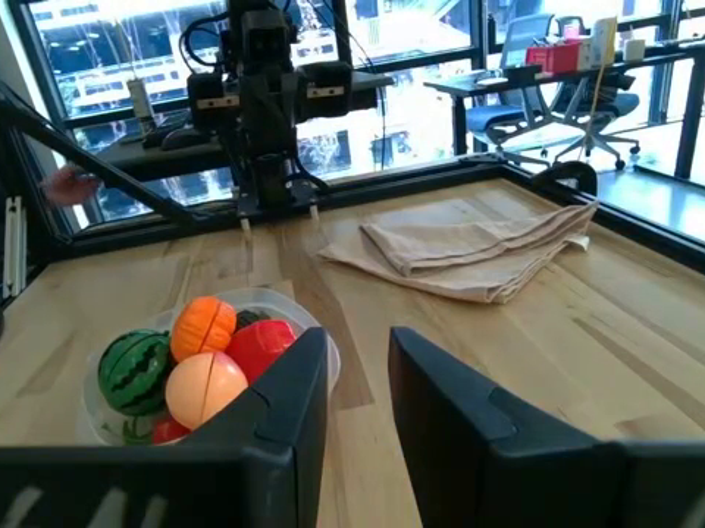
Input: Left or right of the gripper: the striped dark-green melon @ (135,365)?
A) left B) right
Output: A) left
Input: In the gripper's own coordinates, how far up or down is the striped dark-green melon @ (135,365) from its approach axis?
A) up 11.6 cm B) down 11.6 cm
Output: B) down 11.6 cm
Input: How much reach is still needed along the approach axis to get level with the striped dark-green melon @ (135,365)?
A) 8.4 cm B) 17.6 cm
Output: B) 17.6 cm
